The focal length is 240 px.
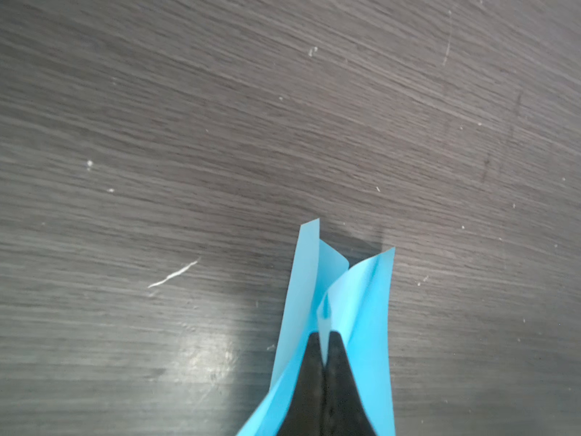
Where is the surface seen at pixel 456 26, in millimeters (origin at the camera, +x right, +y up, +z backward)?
(99, 107, -129)

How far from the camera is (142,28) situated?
0.111 m

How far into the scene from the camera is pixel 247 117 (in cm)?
12.1

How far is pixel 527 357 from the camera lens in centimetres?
16.7

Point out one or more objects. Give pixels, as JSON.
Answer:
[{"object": "wings", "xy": [364, 298]}]

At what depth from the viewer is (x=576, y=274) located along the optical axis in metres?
0.166

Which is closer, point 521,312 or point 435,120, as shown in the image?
point 435,120

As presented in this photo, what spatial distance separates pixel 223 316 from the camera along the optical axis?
0.132 meters

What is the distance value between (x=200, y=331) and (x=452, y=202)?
16.0 cm

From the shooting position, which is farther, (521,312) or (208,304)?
(521,312)

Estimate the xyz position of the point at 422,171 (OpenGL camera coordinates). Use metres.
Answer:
(0.080, 0.026, -0.137)

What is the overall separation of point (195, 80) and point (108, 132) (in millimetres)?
43

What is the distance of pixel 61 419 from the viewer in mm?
127

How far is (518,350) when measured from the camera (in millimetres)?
165

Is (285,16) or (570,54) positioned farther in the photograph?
(570,54)

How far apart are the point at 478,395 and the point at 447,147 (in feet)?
0.548

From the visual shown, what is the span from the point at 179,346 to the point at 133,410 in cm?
3.4

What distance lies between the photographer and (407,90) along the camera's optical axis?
13.0 cm
